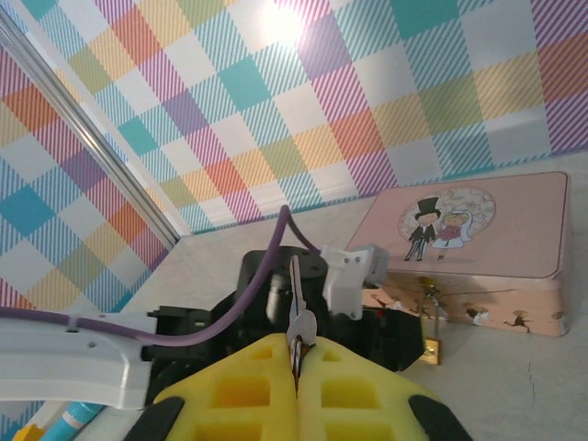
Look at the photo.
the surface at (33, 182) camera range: 0.81 metres
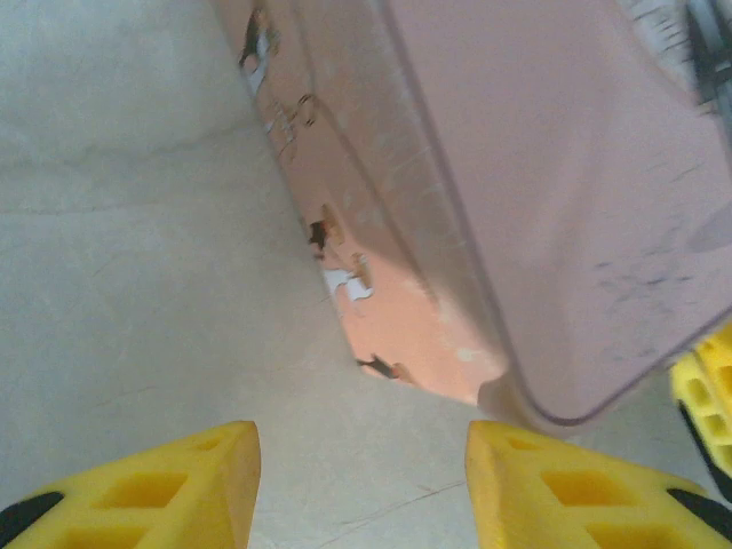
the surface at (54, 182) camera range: 0.13 metres
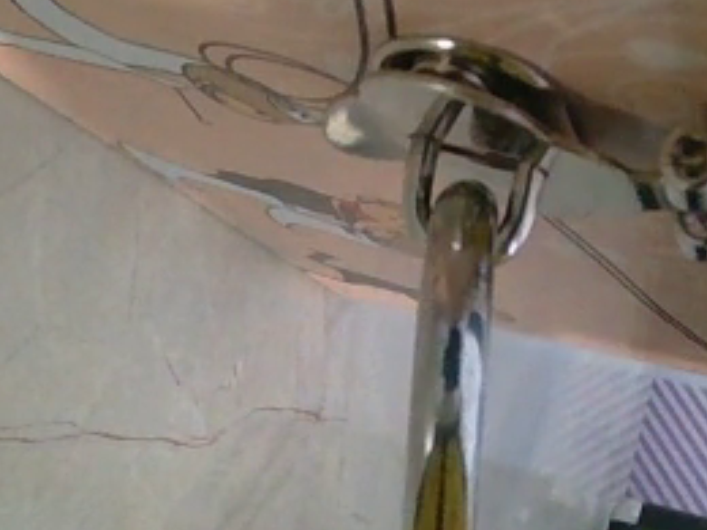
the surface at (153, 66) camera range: 0.09 metres
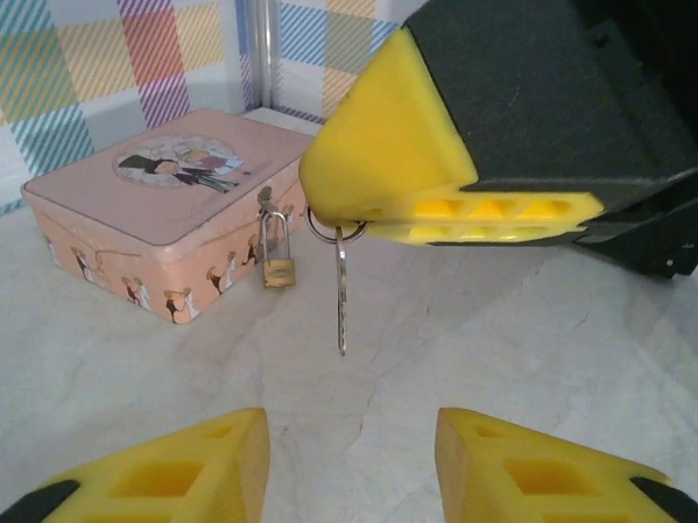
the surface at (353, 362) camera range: 0.38 metres
